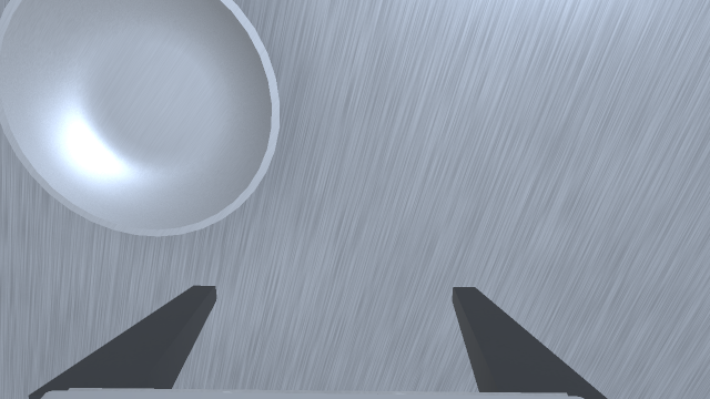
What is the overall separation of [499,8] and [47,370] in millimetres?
277

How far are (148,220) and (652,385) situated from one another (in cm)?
26.3

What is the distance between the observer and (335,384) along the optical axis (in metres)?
0.243

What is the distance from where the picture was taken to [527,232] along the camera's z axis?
21.5cm

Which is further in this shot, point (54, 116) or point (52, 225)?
point (52, 225)

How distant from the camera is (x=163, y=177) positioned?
0.199m

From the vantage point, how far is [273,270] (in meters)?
0.221

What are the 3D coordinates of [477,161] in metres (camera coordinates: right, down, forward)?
(0.054, -0.017, 0.203)

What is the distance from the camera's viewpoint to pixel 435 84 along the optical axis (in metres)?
0.193

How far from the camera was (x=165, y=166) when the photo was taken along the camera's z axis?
199 mm

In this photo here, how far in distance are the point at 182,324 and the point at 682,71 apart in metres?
0.212

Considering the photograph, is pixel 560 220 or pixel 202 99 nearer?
pixel 202 99

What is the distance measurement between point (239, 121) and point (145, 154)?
0.044 metres

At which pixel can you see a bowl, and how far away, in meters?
(139, 108), 0.192 meters

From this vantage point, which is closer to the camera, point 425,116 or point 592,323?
point 425,116

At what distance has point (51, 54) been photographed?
7.00 inches

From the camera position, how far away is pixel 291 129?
19.9 cm

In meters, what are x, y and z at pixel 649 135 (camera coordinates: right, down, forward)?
(0.127, -0.028, 0.200)
